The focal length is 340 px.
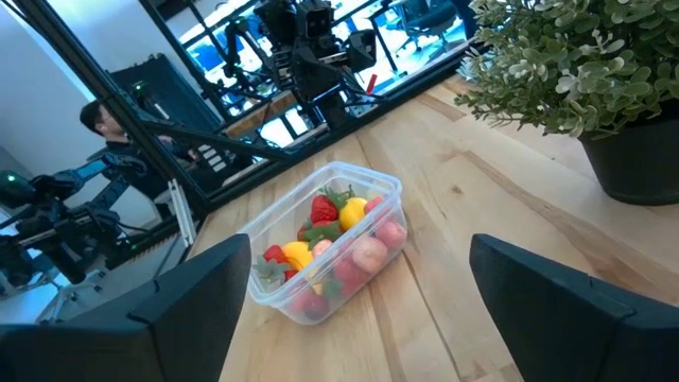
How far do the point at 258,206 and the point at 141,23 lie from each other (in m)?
3.77

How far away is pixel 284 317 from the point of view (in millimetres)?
357

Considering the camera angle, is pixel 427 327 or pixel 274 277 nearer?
pixel 427 327

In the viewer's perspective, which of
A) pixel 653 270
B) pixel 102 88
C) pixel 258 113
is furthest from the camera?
pixel 258 113

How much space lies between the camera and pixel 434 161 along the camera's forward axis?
17.98 inches

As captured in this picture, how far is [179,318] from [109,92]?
74.4cm

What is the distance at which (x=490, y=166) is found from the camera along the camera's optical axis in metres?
0.39

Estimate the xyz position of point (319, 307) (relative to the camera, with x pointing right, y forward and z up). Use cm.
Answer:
(-1.7, 31.0, -10.5)

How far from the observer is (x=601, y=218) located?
0.26 meters

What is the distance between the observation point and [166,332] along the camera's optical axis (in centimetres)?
6.0

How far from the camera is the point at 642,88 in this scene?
170mm

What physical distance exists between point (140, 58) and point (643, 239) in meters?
4.28

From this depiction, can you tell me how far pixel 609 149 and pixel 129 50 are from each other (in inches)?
168.45

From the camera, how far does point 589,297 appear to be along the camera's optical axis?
6.6 cm

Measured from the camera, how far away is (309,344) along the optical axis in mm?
311

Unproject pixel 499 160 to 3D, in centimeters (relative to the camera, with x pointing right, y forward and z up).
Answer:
(18.1, 38.6, 3.4)
